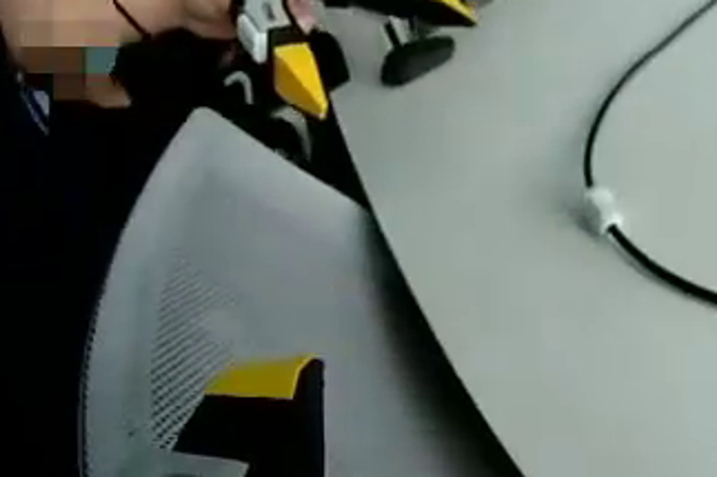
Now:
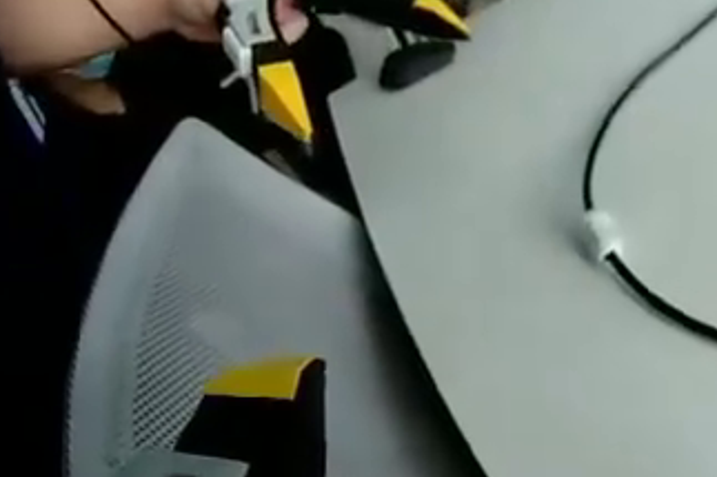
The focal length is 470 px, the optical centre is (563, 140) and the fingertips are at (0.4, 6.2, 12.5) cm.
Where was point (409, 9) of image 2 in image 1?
[418, 0]
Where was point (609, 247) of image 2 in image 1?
[610, 220]
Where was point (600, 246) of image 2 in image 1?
[602, 219]
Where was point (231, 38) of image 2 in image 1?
[247, 25]
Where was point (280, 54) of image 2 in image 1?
[297, 37]
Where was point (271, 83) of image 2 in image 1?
[289, 63]
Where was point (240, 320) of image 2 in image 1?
[252, 313]
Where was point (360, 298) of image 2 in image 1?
[371, 287]
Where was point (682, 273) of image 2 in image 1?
[679, 244]
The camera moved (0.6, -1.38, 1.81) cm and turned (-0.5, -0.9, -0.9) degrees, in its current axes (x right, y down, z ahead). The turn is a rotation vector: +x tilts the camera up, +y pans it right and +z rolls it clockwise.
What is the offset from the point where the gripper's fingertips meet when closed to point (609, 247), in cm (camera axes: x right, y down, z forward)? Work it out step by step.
Match in image 1: (610, 220)
Lens distortion: small
With the camera's turn undone = (610, 220) rotated by (0.5, 0.9, 0.9) degrees = (616, 217)
Parallax in y = 217 − 247 = -30 px
Pixels from centre = 217 − 140 = 77 px
Depth = (focal length × move down − pixels from centre × move ahead) / parallax = (470 × (-1.38) − 77 × 1.81) / (-30) = (-648.6 − 139.37) / (-30) = -787.97 / (-30) = 26.3 cm
Right of the camera = (x − centre x) × depth / focal length = (609 − 563) × 26.3 / 470 = 2.6 cm
Down from the camera = (y − centre y) × depth / focal length = (247 − 140) × 26.3 / 470 = 6.0 cm
From the fingertips = (right, down, depth) − fingertips = (2.6, 6.0, 26.3) − (0.4, 6.2, 12.5) = (2.2, -0.2, 13.8) cm
Between the fingers? no
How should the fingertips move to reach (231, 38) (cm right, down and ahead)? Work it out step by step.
Match in image 1: (247, 25)
Lens distortion: too large to triangulate
Depth ≈ 22.6 cm
Right of the camera ≈ -19.9 cm
Down from the camera ≈ -6.1 cm
From the fingertips = (right, down, depth) − fingertips = (-19.9, -6.1, 22.6) − (0.4, 6.2, 12.5) = (-20.3, -12.3, 10.1) cm
Between the fingers? no
